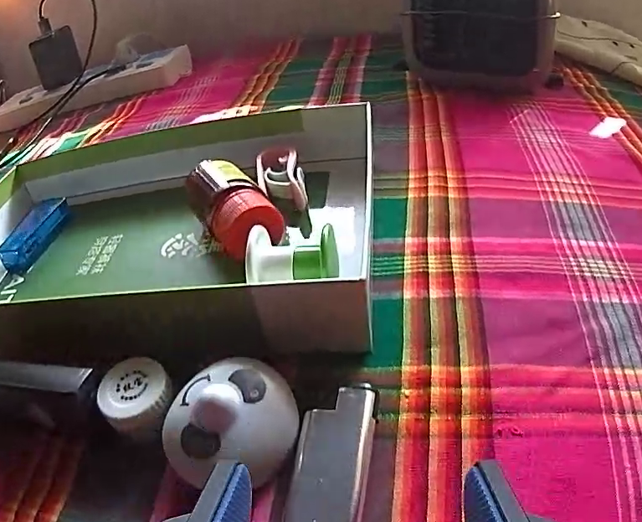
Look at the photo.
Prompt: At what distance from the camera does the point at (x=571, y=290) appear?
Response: Approximately 193 millimetres.

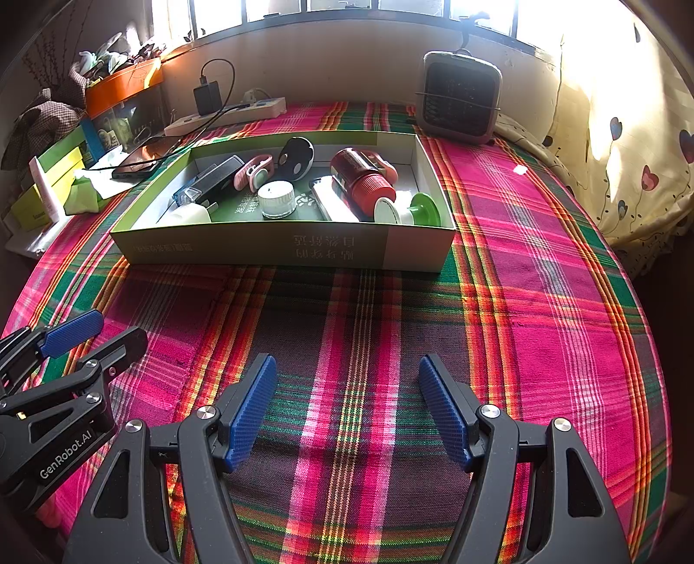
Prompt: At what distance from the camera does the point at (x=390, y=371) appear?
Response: Approximately 121 millimetres.

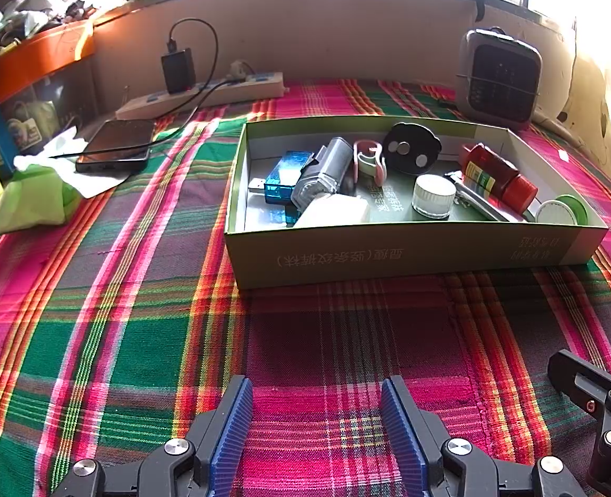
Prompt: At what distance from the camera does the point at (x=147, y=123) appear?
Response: Approximately 359 millimetres.

